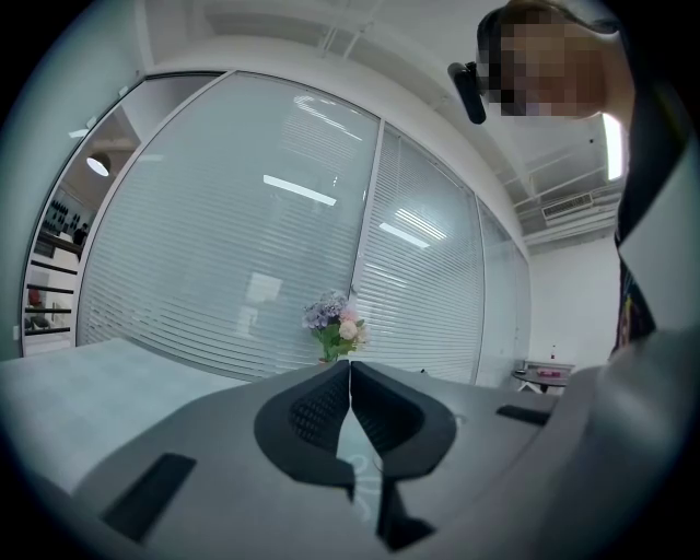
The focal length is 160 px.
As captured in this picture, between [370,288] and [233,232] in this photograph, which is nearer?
[233,232]

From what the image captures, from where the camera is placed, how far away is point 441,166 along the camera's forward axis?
43.79 inches

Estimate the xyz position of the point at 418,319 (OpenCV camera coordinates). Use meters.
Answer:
(0.327, 0.192, 0.751)

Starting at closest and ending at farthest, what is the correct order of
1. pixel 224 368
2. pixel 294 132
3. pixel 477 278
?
pixel 224 368 < pixel 294 132 < pixel 477 278

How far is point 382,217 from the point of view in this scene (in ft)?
2.421

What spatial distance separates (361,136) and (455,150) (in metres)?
1.275

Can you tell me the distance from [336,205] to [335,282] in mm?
322

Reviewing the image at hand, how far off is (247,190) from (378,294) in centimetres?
64.9

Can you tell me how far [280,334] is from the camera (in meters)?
0.503

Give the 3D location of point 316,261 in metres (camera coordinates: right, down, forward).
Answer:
(-0.121, -0.066, 0.582)

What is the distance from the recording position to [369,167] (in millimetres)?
748

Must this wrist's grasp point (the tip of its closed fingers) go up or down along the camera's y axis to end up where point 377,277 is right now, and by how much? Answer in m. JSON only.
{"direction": "up", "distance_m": 0.066}

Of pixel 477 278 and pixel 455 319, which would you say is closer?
pixel 455 319

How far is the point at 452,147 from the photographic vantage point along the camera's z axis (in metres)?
1.264

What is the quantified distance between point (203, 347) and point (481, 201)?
2250 millimetres

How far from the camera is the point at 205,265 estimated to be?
42.4 cm

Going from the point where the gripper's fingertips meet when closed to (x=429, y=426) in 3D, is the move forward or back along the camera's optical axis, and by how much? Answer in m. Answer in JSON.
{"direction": "back", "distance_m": 0.069}

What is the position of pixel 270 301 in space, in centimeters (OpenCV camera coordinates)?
(-25.9, 6.9, 50.3)

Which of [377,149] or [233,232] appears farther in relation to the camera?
[377,149]

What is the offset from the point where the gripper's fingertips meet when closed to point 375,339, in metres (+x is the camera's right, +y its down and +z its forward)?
(0.094, 0.187, 0.531)

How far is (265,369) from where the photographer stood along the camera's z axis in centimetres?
46.8

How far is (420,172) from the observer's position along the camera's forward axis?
0.951 metres

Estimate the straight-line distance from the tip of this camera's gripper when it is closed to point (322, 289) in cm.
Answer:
48.2

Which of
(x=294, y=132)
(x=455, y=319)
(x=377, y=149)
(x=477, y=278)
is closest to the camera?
(x=294, y=132)

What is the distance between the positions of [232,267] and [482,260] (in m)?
1.606

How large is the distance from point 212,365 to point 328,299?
1.432ft

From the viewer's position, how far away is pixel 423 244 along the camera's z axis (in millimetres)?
837
